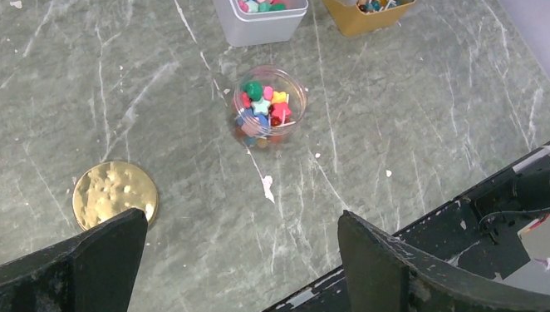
> How far do you reckon the surface at 76,204 is from the surface at 498,192?
56.2 cm
> How far is the surface at 76,204 from me, looking through this camera?
34.9 cm
> which is nearer, the surface at 52,231 or the surface at 387,61
The surface at 52,231
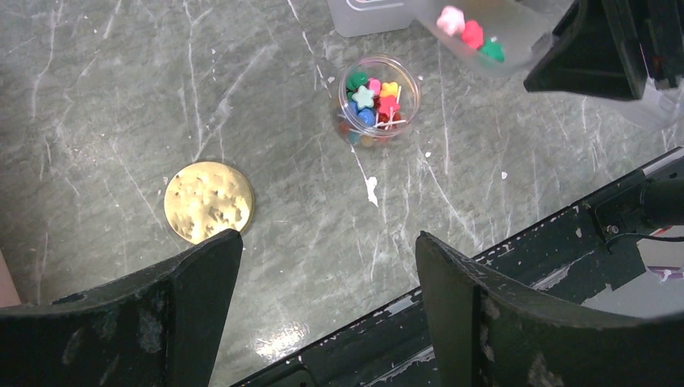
> How far do you reckon the surface at 136,101 is from the surface at 240,247?
27.8 cm
> How far is the surface at 136,101 from me, looking through this camera?
34.3 cm
> which is nearer, the surface at 35,268 or the surface at 240,247
The surface at 240,247
